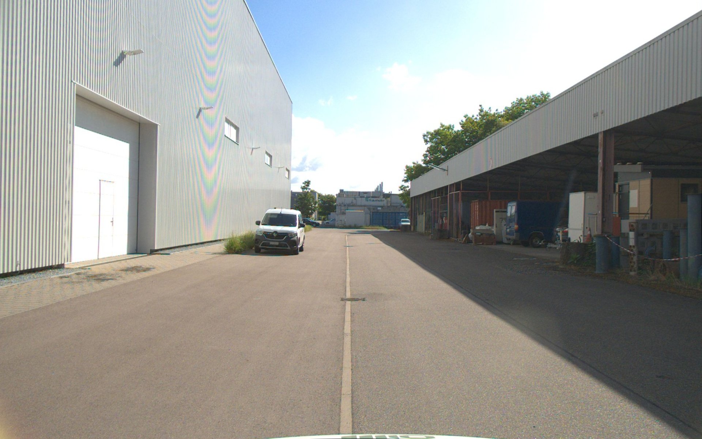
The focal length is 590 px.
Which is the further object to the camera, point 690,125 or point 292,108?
point 292,108

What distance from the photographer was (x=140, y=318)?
28.2ft

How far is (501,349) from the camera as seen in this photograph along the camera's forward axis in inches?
277

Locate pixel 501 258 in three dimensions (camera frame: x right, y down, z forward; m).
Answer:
(5.51, 1.53, 22.49)

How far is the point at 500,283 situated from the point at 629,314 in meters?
4.54

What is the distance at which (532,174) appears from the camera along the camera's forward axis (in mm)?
48047

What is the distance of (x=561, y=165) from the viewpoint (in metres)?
40.1

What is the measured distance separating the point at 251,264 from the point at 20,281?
784 centimetres

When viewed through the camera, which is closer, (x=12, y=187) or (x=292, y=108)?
(x=12, y=187)

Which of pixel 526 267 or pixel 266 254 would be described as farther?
pixel 266 254

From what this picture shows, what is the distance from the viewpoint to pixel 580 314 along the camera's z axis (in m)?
9.33

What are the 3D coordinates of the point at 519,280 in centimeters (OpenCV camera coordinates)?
(394, 149, 1434)

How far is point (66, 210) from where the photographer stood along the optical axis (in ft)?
46.6

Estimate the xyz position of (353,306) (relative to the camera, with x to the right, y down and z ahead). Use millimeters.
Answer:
(-54, 1583, 10800)

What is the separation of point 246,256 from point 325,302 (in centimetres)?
1116

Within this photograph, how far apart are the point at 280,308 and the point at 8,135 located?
6.50 meters

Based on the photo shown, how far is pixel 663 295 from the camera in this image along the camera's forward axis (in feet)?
37.5

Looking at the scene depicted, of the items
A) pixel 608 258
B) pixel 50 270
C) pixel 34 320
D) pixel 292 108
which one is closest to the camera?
pixel 34 320

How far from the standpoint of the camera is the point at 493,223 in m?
37.6

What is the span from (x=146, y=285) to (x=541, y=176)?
41.9 m

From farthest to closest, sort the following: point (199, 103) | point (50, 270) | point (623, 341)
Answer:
point (199, 103), point (50, 270), point (623, 341)

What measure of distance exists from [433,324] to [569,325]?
75.3 inches

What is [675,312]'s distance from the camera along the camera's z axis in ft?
30.7
